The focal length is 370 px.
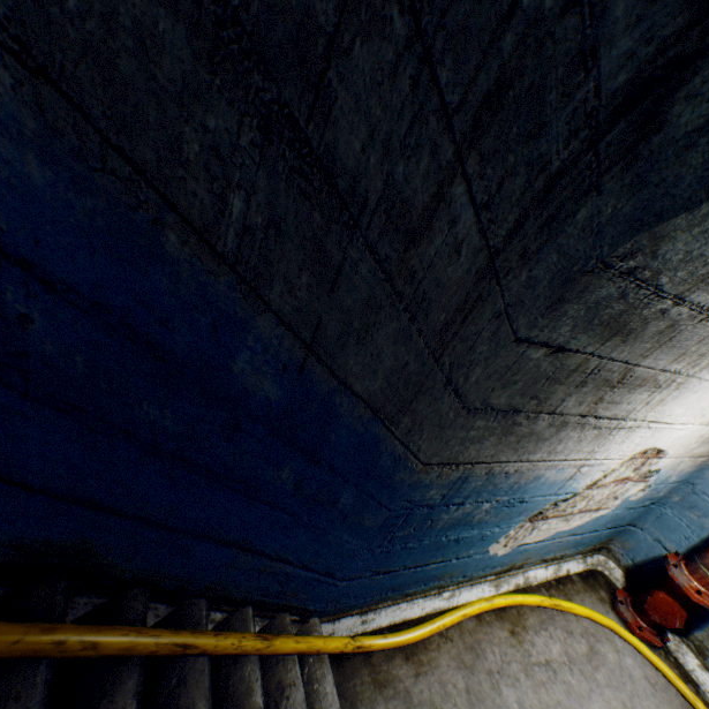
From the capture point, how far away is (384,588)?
2331mm

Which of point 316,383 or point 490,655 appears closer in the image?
point 316,383

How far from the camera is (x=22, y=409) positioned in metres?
0.84

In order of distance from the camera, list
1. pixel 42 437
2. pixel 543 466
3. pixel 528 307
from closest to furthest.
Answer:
pixel 42 437 → pixel 528 307 → pixel 543 466

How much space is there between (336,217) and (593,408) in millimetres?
1673

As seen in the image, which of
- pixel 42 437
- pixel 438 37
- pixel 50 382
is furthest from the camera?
pixel 42 437

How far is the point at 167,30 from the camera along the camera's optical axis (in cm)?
57

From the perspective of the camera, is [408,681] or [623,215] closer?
[623,215]

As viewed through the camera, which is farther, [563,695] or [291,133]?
[563,695]

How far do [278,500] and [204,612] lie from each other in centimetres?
70

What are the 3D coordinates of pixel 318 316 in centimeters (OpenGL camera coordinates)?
(-9, 10, -96)

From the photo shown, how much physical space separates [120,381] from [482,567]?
290cm

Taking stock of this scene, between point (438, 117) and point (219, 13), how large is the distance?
0.42m

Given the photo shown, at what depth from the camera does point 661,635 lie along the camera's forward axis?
10.7 ft

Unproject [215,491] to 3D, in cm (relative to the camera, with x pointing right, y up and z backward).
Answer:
(-47, -46, -123)

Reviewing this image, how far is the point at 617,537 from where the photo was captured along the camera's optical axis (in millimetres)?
3689

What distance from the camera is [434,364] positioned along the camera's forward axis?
1.23 m

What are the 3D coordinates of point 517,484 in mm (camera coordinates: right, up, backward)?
(911, -731, -2060)

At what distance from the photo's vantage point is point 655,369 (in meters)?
1.76

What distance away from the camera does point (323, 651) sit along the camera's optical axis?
2.04 metres

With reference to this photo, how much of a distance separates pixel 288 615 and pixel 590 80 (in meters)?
2.51

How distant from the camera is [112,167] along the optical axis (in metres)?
0.64

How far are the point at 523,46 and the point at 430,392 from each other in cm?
94
